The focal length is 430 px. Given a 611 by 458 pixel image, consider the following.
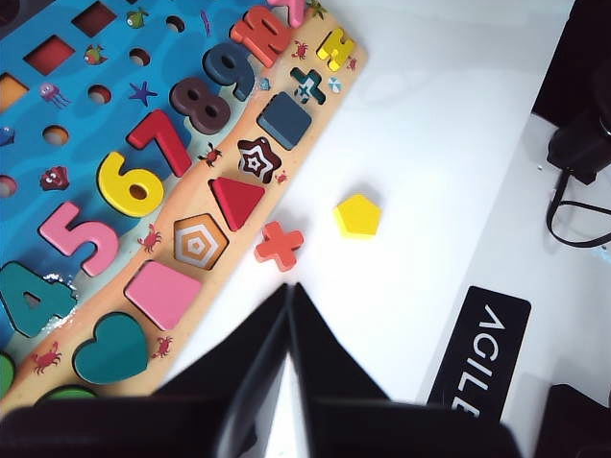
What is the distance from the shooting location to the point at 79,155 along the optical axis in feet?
0.91

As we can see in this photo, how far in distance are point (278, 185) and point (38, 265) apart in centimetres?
16.9

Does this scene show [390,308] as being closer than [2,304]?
No

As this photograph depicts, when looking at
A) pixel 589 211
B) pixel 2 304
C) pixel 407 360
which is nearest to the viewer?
pixel 2 304

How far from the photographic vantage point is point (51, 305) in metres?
0.25

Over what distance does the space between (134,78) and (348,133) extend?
179mm

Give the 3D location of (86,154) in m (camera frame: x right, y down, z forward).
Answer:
(-0.138, -0.047, 0.280)

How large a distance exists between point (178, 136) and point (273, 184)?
8.1 cm

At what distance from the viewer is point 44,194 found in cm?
26.4

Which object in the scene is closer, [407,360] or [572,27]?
[407,360]

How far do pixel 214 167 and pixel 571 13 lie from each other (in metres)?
0.56

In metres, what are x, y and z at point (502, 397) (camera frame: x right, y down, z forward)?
(0.169, 0.145, 0.372)

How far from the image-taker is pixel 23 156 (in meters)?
0.26

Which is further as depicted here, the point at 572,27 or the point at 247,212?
the point at 572,27

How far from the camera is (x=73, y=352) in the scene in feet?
0.83

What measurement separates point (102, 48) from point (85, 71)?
2.2 cm

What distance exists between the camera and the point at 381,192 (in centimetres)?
38.2

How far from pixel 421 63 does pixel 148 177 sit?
0.31 m

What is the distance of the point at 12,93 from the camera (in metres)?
0.27

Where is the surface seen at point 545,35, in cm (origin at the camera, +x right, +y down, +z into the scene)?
(30.2, -24.5, 54.6)

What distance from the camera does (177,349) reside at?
0.28m

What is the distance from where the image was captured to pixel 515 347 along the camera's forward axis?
39.3 centimetres

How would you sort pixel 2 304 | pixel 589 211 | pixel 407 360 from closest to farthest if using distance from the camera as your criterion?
pixel 2 304 → pixel 407 360 → pixel 589 211
